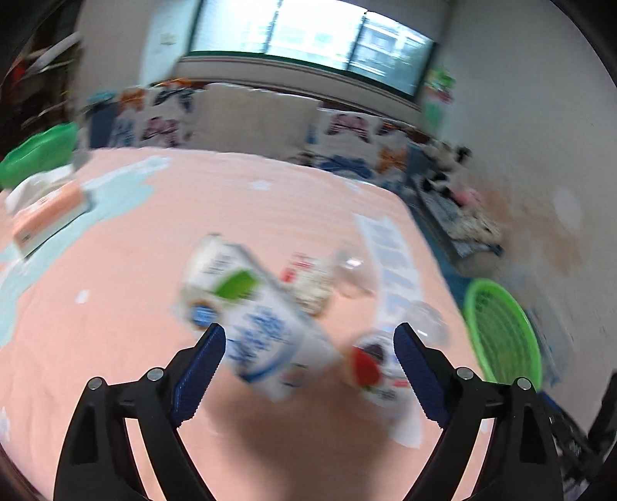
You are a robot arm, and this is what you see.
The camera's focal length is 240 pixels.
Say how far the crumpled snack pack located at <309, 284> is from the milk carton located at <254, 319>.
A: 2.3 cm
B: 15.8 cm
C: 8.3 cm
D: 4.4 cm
C
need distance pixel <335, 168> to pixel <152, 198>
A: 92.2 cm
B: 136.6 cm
A
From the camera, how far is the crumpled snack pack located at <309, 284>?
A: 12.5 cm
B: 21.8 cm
B
